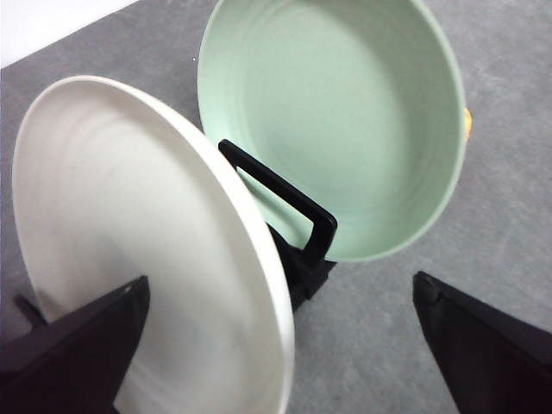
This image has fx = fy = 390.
What does the arm have to do, in the gripper's frame, to bring its fingertips to the pale green plate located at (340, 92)?
Options: right 37 millimetres, down 53 millimetres and forward 149 millimetres | left 37 millimetres, up 53 millimetres and forward 149 millimetres | left 37 millimetres, down 53 millimetres and forward 149 millimetres | right 37 millimetres, up 53 millimetres and forward 149 millimetres
=> right 37 millimetres, up 53 millimetres and forward 149 millimetres
